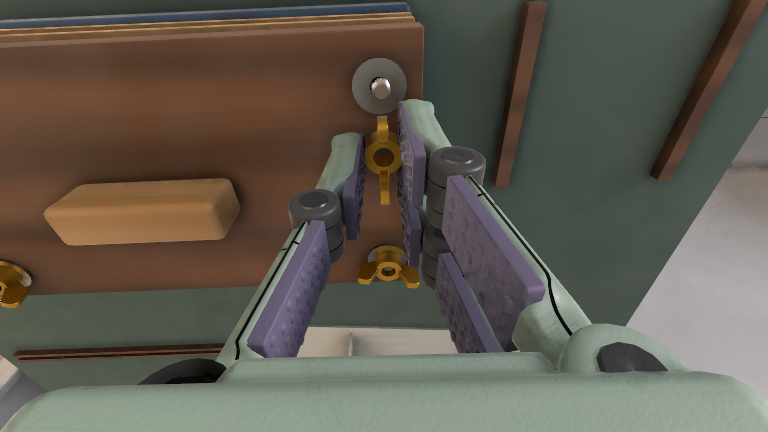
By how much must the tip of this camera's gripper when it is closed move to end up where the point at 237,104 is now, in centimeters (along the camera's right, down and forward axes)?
(-6.6, -3.4, 2.2)

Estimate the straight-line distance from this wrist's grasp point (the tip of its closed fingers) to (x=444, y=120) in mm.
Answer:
165

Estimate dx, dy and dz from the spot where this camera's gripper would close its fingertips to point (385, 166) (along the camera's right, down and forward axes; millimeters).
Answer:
(1, -4, 11)

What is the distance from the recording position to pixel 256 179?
0.174m

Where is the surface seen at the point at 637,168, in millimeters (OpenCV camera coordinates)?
(231, -43, 304)

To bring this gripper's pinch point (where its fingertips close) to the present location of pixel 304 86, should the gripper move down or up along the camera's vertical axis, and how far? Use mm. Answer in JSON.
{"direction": "up", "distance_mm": 40}

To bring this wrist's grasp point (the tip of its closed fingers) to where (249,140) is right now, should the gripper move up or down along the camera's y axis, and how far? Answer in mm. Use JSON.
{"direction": "up", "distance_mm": 20}

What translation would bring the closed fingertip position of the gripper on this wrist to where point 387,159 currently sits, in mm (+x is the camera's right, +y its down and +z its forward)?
(2, -8, 15)

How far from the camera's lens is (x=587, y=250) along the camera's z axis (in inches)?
14.30

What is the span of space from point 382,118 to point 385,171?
2.5 cm

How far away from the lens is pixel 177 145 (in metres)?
0.162

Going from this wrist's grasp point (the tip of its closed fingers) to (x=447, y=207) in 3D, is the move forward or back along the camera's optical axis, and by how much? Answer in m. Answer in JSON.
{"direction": "back", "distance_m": 0.044}

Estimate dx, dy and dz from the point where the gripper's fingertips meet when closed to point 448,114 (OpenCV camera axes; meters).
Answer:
(0.053, -0.066, 0.142)

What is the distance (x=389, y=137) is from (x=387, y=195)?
24mm

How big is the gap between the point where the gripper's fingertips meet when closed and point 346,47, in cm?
5.5

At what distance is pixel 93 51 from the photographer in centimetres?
13.7

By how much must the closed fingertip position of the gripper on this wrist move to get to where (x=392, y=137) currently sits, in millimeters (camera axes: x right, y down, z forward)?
(4, -15, 7)

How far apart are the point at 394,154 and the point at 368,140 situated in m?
0.013

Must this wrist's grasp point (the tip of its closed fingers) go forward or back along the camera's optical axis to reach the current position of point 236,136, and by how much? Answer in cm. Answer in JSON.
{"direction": "forward", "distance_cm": 3.1}

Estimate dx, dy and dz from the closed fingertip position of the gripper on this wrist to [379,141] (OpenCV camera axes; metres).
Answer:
(-0.001, -0.010, -0.007)
